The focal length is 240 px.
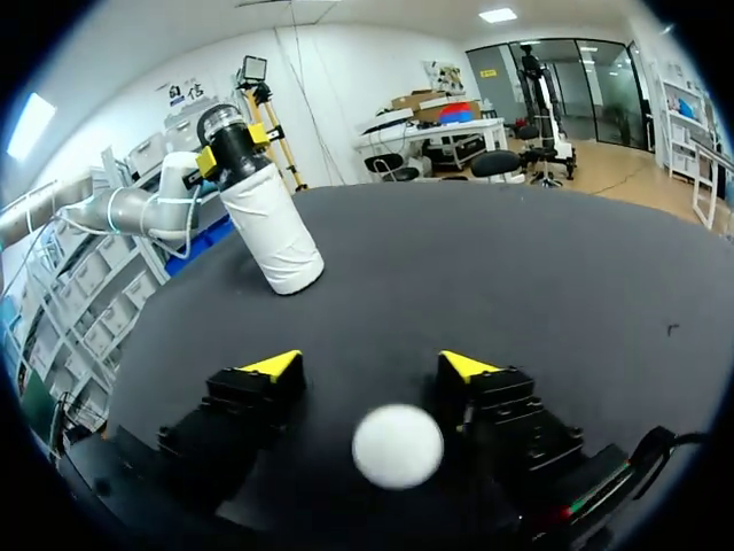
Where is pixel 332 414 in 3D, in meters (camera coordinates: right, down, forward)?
(-0.024, 0.084, 0.123)

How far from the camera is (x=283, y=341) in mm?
192

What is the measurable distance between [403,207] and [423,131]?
1.745m

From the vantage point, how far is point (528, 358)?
4.21 inches

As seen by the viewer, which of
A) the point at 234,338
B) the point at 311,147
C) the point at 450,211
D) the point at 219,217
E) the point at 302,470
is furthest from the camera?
the point at 311,147

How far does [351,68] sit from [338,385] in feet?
10.733

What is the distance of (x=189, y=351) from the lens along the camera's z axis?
227 millimetres

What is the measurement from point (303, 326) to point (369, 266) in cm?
8.7

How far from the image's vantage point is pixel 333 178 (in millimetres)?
2507

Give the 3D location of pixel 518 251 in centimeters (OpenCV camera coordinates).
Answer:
(12.3, -1.6, 17.7)

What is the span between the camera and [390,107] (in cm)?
267.0

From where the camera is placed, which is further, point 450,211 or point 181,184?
point 181,184

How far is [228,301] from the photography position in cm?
29.7

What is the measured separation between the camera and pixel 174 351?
240mm

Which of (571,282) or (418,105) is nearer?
(571,282)

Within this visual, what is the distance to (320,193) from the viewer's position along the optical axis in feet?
2.053

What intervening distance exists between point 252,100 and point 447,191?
5.981ft
